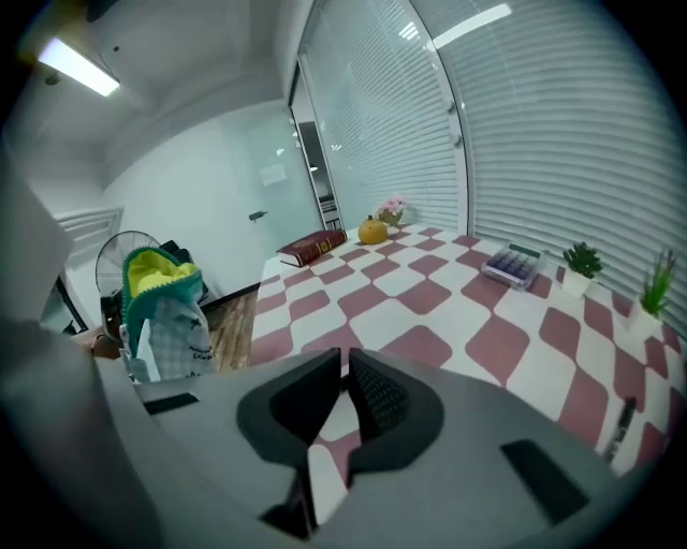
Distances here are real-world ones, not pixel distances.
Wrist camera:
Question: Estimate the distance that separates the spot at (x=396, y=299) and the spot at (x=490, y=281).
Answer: Around 17.6 centimetres, point to point.

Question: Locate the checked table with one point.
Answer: (x=429, y=290)

